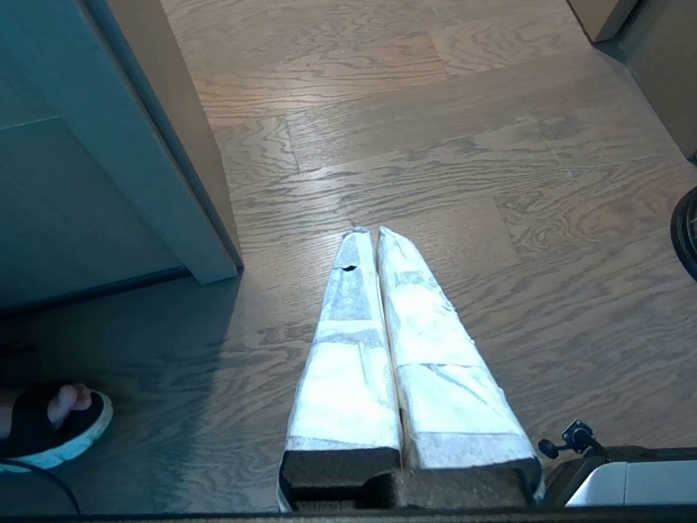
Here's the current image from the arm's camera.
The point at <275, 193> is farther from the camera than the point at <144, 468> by 174 millimetres.
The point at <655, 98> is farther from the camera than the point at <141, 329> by 155 millimetres.
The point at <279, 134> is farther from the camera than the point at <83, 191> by 408 millimetres.
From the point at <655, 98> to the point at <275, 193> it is 716 millimetres.
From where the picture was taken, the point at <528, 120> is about 885 millimetres away.
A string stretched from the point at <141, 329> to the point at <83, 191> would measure 317 millimetres.
